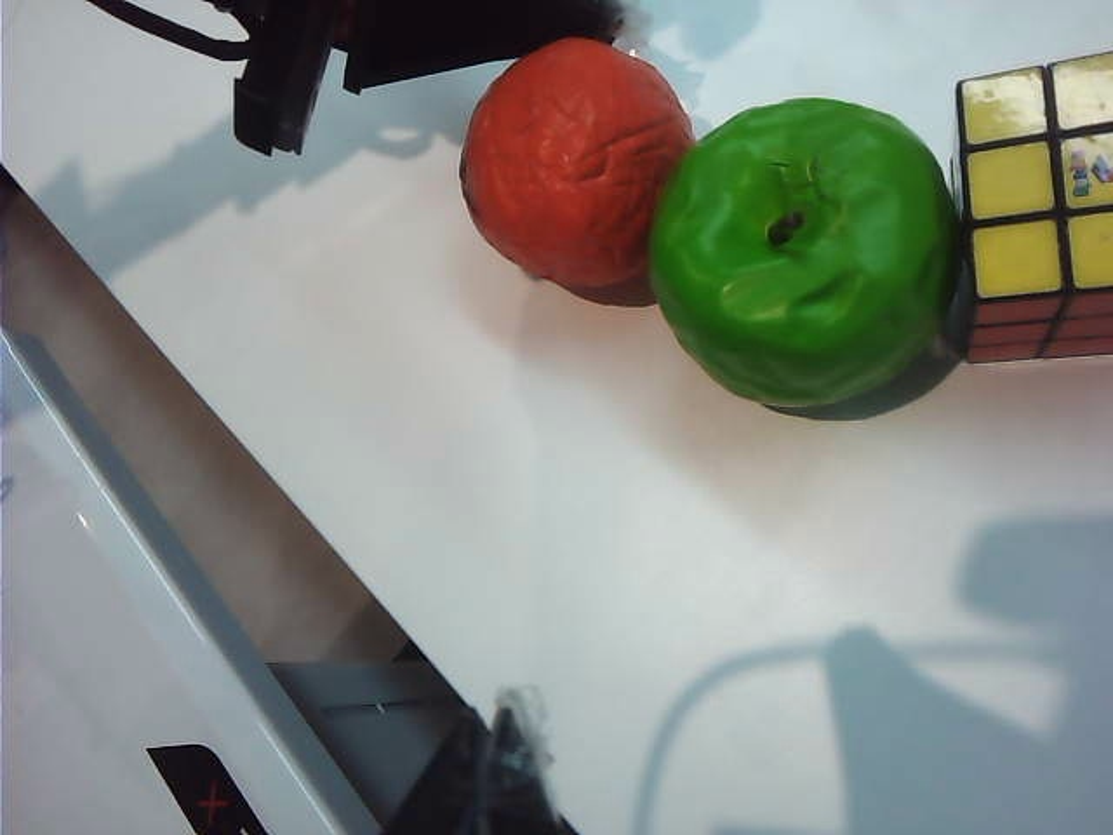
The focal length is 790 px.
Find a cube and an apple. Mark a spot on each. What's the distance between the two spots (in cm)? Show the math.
Cube: pixel (1033, 164), depth ≈ 18.0 cm
Apple: pixel (806, 239), depth ≈ 18.6 cm
Difference across the image ≈ 5.2 cm
Depth difference = 18.6 − 18.0 = 0.6 cm
Distance = √(difference across the image² + depth difference²) = √(5.2² + 0.6²) = 5.2 cm
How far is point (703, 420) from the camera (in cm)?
26.0
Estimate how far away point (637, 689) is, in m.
0.253
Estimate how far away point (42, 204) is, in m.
0.430
